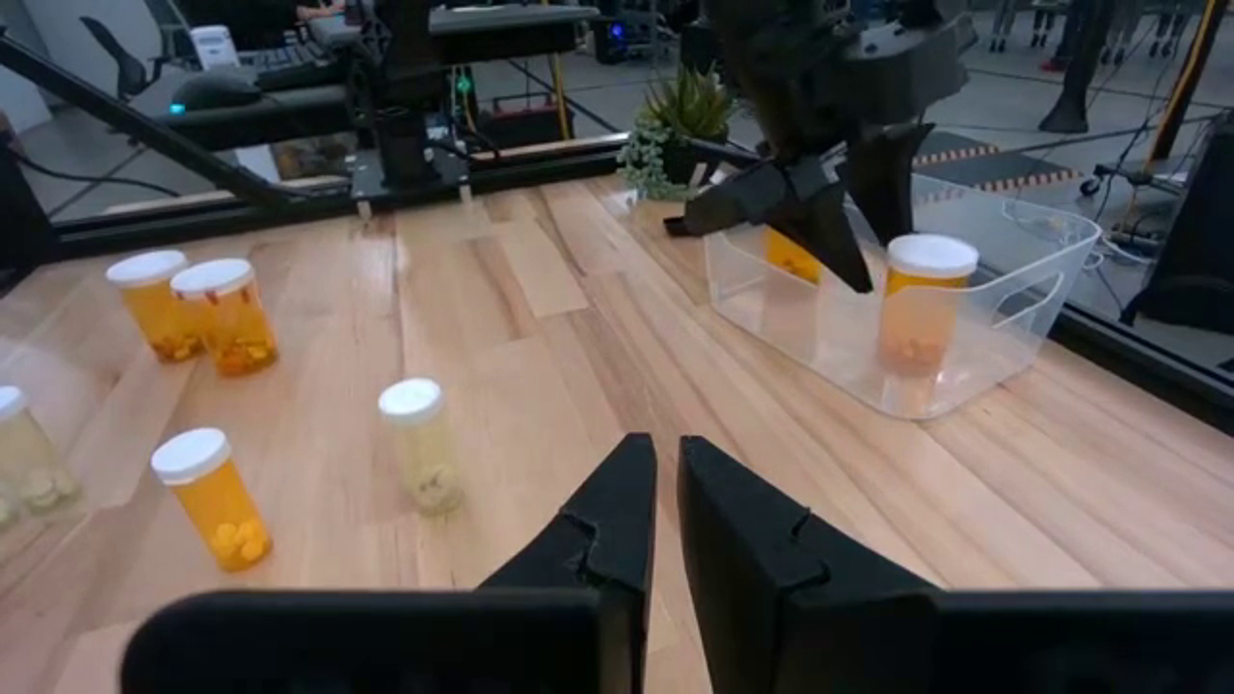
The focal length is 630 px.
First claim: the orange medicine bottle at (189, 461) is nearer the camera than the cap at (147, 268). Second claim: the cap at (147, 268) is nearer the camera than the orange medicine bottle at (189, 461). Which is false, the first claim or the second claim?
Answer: the second claim
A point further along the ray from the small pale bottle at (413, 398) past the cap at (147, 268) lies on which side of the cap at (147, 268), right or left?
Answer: left
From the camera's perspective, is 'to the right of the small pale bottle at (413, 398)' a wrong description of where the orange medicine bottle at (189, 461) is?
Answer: yes
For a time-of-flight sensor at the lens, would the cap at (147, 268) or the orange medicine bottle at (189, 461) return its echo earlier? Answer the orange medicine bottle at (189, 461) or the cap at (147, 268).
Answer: the orange medicine bottle
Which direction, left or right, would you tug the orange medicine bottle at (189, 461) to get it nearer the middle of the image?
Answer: right
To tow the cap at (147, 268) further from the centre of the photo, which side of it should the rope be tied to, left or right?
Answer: left
